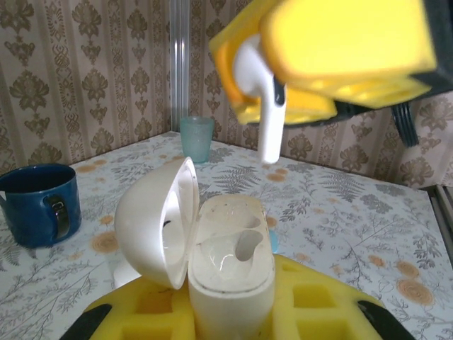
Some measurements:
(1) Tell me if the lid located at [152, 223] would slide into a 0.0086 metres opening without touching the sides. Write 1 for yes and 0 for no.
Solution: 0
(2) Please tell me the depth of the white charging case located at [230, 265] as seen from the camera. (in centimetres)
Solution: Roughly 6.2 centimetres.
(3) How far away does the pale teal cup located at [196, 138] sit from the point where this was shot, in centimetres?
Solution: Around 62.1 centimetres.
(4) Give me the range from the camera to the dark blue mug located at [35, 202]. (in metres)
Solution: Close to 0.325 metres.
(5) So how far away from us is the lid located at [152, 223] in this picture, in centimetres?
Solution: Maybe 5.7 centimetres.
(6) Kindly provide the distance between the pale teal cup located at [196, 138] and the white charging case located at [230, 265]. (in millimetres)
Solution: It comes to 571 millimetres.
